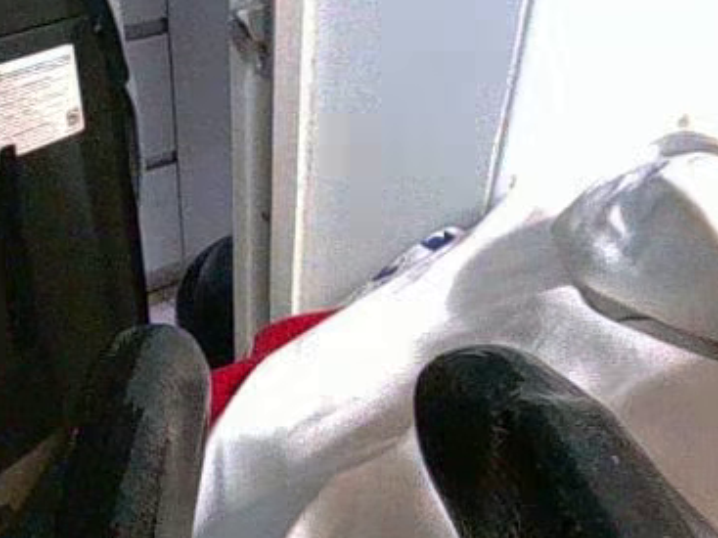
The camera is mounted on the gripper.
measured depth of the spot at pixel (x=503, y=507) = 8.0 centimeters
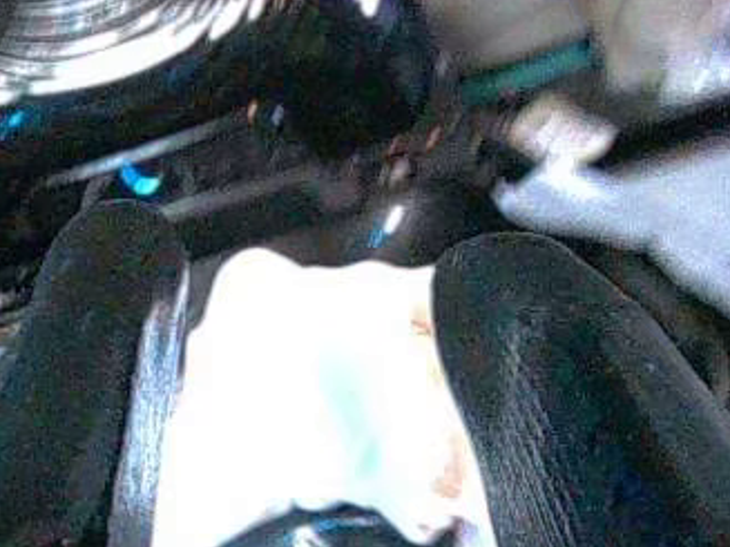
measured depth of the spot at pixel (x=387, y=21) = 70.3 centimeters
